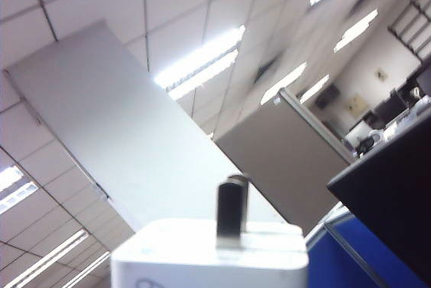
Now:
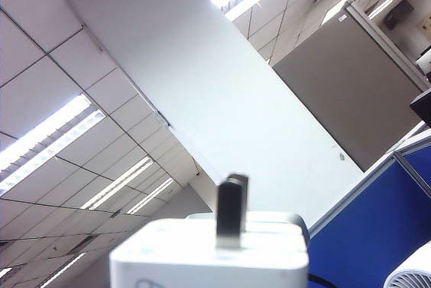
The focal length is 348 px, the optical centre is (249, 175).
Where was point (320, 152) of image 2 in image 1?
[262, 222]
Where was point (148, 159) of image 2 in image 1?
[83, 232]
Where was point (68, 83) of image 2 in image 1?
[1, 155]
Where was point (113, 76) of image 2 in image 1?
[50, 148]
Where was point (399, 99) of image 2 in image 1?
[331, 171]
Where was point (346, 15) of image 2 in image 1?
[280, 99]
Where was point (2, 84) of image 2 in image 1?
out of view
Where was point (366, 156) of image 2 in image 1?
[306, 224]
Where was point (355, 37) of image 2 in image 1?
[289, 116]
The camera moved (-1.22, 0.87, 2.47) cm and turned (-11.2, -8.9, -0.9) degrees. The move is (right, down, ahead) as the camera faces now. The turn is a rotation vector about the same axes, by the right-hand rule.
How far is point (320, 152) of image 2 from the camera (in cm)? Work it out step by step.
In image 1: (262, 222)
Lens distortion: small
Without the rotation = (262, 222) rotated by (11.2, 8.9, 0.9) degrees = (317, 154)
Disparity in x = 317 - 320 = -3 px, too small to triangulate
Estimated depth ≈ 190.2 cm
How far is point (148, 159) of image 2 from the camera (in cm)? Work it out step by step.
In image 1: (83, 232)
Lens distortion: small
Without the rotation = (83, 232) rotated by (11.2, 8.9, 0.9) degrees = (147, 160)
Disparity in x = 147 - 148 = -1 px, too small to triangulate
Estimated depth ≈ 433.8 cm
